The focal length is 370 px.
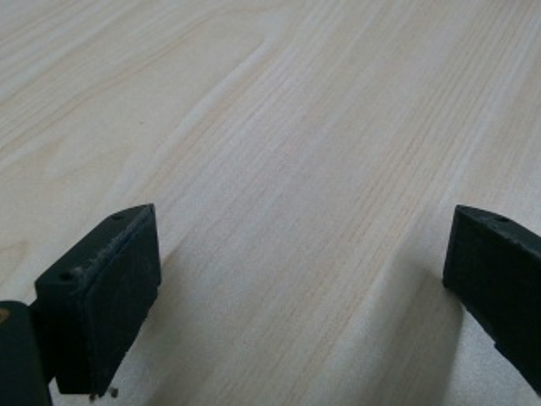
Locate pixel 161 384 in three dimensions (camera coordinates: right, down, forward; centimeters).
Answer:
(-2.7, 4.5, 9.1)

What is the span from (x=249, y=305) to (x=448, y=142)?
87 mm

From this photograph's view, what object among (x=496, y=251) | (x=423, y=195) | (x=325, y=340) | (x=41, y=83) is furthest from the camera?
(x=41, y=83)

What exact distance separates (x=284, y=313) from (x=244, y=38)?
4.40 inches

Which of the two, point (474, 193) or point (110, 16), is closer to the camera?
point (474, 193)

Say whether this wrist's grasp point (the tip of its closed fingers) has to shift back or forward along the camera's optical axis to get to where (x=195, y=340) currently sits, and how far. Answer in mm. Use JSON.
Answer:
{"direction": "back", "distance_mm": 18}

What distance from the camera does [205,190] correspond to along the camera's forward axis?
117 millimetres

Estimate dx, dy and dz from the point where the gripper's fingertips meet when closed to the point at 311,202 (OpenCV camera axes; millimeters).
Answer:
(3, -8, 2)

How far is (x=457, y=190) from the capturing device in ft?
0.39

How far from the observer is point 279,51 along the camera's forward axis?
5.81 inches

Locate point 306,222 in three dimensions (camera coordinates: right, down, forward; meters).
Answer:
(0.011, 0.006, 0.112)

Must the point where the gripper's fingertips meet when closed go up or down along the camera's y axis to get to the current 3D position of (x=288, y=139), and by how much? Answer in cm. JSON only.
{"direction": "up", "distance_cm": 2.9}

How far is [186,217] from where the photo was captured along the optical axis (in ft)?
0.37

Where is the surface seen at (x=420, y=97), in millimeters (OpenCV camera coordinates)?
(56, -39, 136)

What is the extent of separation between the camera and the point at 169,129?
12.8 cm

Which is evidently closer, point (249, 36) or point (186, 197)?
point (186, 197)

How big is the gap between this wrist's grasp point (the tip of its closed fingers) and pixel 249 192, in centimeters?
2.0

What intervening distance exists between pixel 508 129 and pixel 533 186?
0.078 ft

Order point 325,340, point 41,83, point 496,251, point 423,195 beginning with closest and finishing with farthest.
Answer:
point 496,251
point 325,340
point 423,195
point 41,83

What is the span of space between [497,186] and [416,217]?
31mm

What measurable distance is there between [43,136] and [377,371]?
13.0cm

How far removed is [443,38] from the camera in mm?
153

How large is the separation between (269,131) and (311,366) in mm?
76

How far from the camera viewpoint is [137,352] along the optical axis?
0.09 m

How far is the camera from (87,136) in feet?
0.42

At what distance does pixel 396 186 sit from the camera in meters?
0.12

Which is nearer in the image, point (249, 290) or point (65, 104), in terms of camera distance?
point (249, 290)
